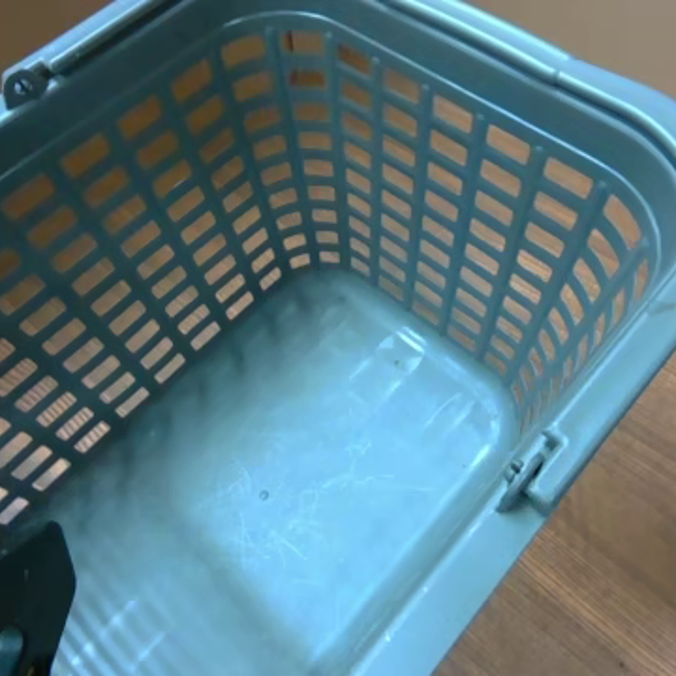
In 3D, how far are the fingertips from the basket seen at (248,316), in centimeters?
41.7cm
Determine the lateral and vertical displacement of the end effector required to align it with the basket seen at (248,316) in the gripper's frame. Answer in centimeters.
10.7cm to the left; 12.9cm down
